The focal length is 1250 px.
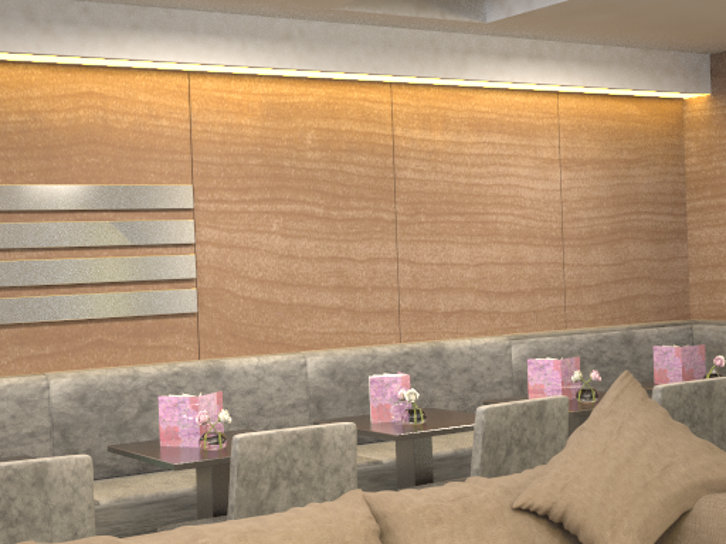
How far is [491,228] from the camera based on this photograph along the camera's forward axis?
18.8 feet

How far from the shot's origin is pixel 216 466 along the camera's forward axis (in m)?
3.87

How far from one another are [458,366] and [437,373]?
0.12m

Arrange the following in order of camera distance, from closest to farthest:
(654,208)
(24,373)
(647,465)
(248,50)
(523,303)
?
(647,465)
(24,373)
(248,50)
(523,303)
(654,208)

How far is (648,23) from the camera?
17.5ft

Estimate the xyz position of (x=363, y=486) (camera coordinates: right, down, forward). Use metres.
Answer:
(0.00, 0.80, 4.66)

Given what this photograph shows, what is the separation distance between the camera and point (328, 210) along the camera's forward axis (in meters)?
5.25

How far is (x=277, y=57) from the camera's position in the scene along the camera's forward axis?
4913mm

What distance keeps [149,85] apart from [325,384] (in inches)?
53.7

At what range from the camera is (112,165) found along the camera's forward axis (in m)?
4.73

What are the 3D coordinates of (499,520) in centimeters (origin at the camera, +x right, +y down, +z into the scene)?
(32, 59, 297)

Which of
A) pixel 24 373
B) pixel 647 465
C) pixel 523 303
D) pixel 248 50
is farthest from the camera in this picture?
pixel 523 303

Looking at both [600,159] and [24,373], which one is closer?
[24,373]

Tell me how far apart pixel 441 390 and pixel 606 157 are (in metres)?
1.58

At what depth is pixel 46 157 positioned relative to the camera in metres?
4.59

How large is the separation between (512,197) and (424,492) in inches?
118

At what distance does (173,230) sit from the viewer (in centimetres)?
485

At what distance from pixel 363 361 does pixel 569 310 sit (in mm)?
1319

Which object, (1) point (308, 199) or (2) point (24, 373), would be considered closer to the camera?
(2) point (24, 373)

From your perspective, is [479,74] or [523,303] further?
[523,303]

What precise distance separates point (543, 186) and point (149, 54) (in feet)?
6.98

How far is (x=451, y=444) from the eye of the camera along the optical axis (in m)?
5.05

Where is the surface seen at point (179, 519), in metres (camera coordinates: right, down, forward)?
(-0.62, 0.84, 4.24)
